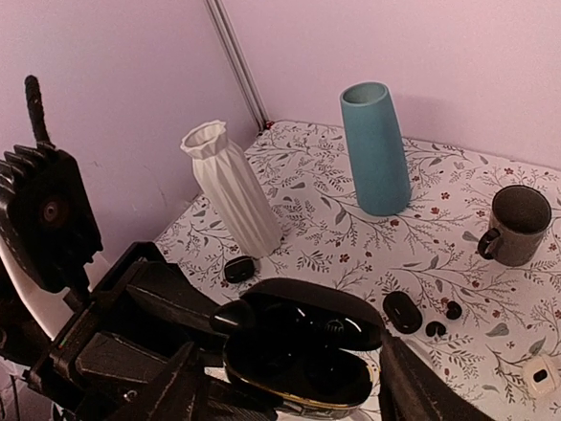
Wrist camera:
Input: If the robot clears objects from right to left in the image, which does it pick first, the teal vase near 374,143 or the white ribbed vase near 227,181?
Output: The teal vase.
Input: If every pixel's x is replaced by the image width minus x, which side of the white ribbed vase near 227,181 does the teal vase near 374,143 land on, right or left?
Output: Left.
